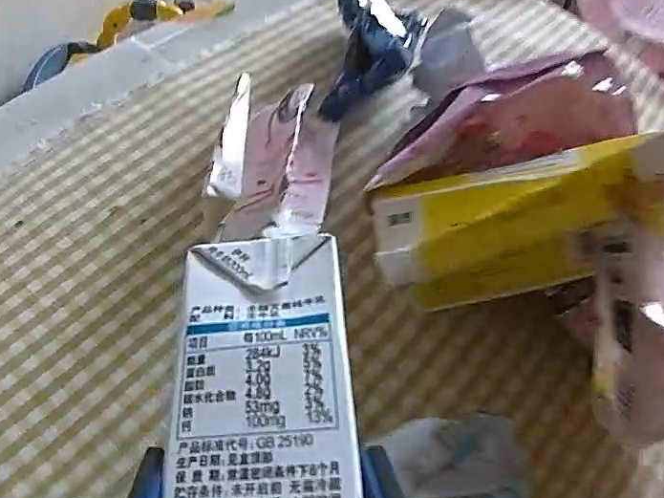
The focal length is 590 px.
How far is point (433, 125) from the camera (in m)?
0.22
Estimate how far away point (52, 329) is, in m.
0.24
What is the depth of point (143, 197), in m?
0.28
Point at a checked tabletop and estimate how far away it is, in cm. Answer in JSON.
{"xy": [43, 329], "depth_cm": 23.8}
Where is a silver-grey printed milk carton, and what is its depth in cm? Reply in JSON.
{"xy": [258, 482], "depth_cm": 10.3}
